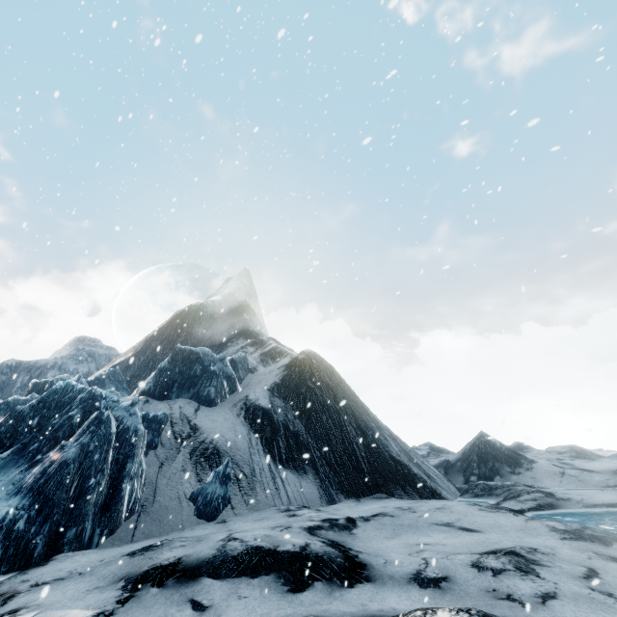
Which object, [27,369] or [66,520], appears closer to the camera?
[66,520]

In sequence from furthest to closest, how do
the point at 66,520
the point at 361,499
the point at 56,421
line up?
the point at 361,499 > the point at 56,421 > the point at 66,520

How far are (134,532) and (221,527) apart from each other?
9.53ft

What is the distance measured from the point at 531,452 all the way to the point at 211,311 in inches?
2117

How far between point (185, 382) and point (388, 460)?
548 inches

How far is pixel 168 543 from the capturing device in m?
7.82

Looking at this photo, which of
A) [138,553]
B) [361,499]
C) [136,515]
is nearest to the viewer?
[138,553]

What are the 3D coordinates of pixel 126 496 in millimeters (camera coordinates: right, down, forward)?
(-6641, 6852, 11273)

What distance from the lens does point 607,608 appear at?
4.45 meters

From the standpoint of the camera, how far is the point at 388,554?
7.24m

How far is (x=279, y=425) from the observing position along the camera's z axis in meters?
18.0

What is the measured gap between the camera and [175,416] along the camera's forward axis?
56.4 feet

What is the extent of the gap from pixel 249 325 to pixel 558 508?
103ft

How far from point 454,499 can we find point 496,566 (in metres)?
13.8

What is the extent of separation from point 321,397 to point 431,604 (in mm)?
15989

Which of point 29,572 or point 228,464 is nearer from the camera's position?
point 29,572

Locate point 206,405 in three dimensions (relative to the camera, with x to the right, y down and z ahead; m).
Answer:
(-6.39, 6.08, 19.38)

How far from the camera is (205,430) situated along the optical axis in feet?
53.7

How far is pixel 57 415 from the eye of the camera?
1310cm

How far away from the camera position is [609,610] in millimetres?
4398

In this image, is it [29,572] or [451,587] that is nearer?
[451,587]

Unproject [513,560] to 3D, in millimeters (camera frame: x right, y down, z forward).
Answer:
(4018, 4945, 6051)

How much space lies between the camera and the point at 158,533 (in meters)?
10.5
